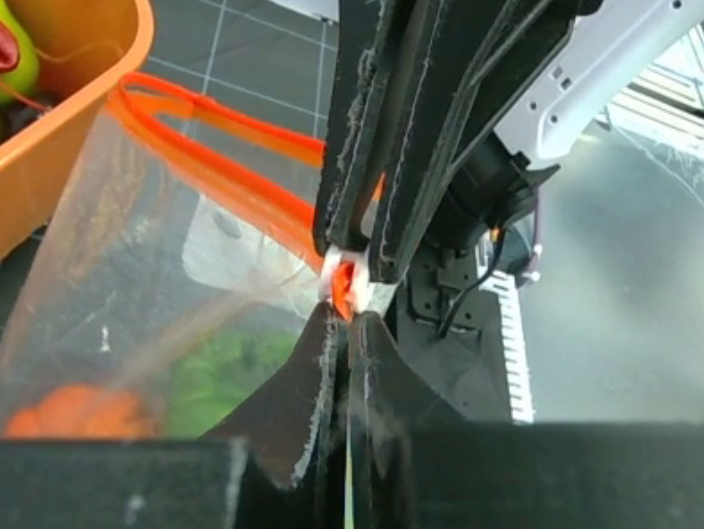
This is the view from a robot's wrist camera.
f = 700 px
What's the distance from my viewpoint to point (519, 118)?
A) 51 centimeters B) 112 centimeters
Answer:
A
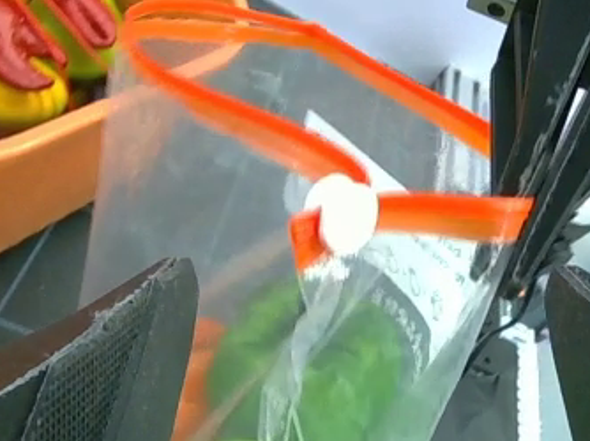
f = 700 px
What's the distance from my viewpoint to point (41, 2)?
A) 179 centimeters B) 350 centimeters C) 47 centimeters D) 91 centimeters
Answer:
C
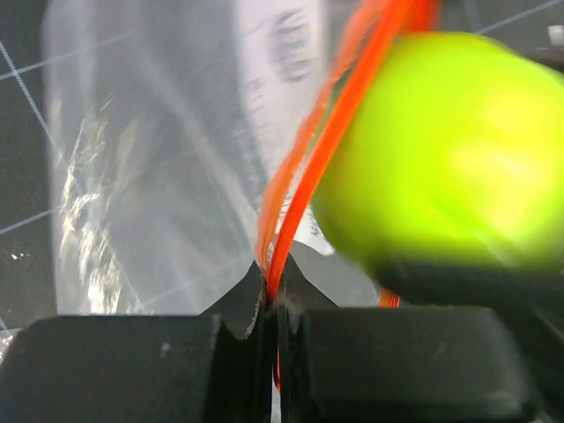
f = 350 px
What's the distance from my viewpoint to point (466, 318)?
A) 2 centimeters B) 3 centimeters C) 6 centimeters D) 12 centimeters
Answer:
B
